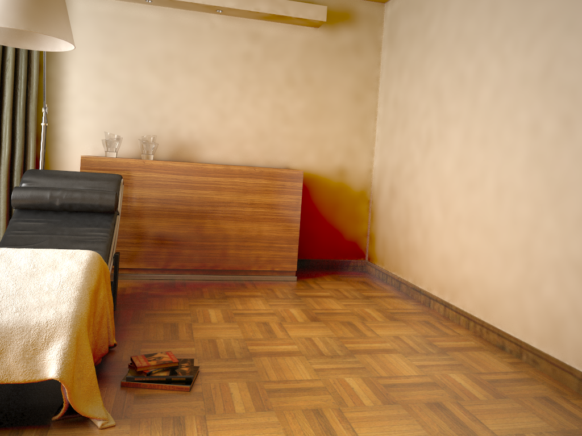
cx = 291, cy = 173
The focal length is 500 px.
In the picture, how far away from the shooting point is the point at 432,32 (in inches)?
147

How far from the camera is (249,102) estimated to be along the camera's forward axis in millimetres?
4349

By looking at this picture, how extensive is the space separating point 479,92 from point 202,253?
2291mm

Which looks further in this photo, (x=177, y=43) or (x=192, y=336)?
(x=177, y=43)

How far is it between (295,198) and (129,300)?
147cm

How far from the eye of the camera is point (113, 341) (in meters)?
2.37

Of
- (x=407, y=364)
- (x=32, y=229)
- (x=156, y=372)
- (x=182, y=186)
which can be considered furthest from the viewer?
(x=182, y=186)

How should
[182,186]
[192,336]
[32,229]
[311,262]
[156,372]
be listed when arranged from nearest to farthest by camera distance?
[156,372], [192,336], [32,229], [182,186], [311,262]

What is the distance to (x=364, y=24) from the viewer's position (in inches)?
180

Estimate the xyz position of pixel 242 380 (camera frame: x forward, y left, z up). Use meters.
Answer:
(2.15, 0.21, -0.89)

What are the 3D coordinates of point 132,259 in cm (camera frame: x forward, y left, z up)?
(373, 118, -64)

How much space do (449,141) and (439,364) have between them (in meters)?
1.53

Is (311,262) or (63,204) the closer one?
(63,204)

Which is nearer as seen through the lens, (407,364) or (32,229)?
(407,364)

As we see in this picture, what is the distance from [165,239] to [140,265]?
0.26 metres

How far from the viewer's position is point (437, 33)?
3.67 meters

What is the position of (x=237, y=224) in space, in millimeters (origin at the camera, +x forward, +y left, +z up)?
(3915, 414, -403)

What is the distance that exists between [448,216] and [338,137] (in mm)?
1466

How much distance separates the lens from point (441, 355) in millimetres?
2618

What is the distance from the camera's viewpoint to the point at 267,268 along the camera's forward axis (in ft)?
13.1

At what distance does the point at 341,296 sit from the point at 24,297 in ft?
7.77

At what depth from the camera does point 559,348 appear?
2.39 m

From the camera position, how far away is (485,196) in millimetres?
3015
